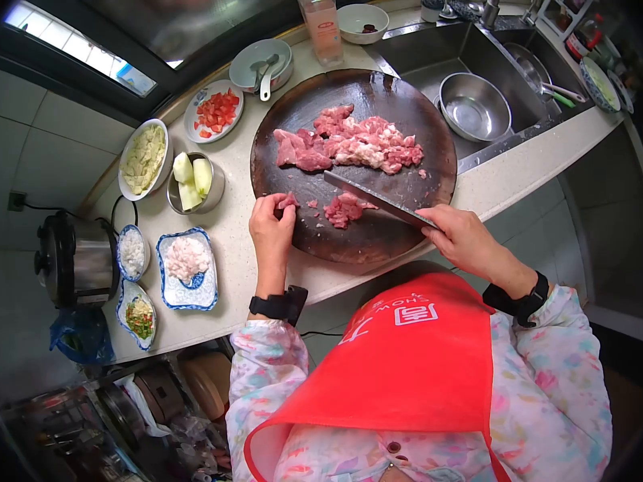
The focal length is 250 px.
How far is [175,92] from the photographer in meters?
0.488

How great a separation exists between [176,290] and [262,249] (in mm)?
321

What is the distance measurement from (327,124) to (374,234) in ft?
0.697

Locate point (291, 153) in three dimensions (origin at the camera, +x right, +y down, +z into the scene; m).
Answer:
(-0.053, -0.153, 0.411)

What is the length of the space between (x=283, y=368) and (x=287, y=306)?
0.096 metres

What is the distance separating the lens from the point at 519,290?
225 mm

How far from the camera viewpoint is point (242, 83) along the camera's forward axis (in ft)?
1.536

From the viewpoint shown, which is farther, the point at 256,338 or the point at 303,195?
the point at 303,195

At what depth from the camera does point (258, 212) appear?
1.188 ft

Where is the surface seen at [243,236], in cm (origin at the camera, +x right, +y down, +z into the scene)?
(-16.3, -0.8, 49.4)

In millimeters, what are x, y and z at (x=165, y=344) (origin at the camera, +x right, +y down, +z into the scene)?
(-442, 301, 554)

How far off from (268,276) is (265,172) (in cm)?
20.4

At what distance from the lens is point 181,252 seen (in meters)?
0.495

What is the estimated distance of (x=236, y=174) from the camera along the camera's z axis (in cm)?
50.4

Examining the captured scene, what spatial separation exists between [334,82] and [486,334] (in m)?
0.492

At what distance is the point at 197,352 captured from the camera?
1.094 metres

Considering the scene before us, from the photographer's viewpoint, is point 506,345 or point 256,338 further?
point 256,338

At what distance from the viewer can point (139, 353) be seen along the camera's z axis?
570 mm

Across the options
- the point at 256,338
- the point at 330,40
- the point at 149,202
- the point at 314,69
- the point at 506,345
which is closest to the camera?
the point at 506,345

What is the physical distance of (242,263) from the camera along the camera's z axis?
0.493 metres

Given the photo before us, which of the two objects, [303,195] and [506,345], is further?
[303,195]

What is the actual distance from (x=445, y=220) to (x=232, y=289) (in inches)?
16.92

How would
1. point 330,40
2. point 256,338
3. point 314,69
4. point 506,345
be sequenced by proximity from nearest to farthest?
point 506,345, point 256,338, point 330,40, point 314,69
